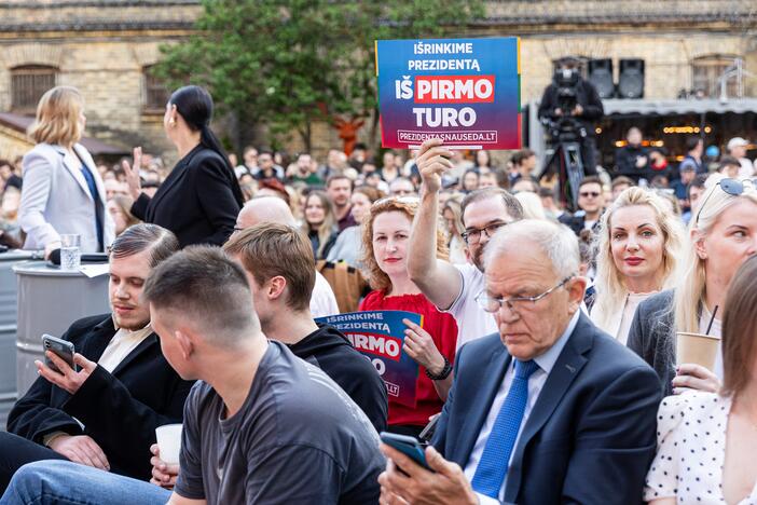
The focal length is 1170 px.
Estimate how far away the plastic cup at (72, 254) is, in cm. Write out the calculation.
Endpoints: (70, 233), (70, 270)
Real size ≈ 19.6 cm
Size in the image = 270 - 233 = 37 px
Depth = focal length · real size / size in the image = 1170 · 19.6 / 37 = 619.8 cm
